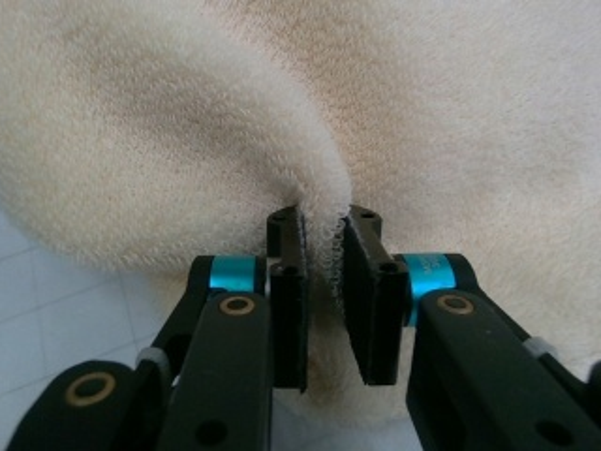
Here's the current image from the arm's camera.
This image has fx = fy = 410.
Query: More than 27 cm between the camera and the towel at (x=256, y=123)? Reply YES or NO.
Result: NO.
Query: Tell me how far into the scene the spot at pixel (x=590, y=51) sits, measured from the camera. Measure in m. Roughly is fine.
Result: 0.16 m.
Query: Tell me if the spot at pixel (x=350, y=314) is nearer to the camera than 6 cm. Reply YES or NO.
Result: NO.
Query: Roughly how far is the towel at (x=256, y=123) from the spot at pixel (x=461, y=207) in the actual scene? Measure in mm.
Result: 70 mm.
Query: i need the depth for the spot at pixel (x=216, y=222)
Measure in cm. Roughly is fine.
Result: 11 cm.
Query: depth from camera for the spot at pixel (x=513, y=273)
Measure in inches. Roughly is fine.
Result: 5 in.
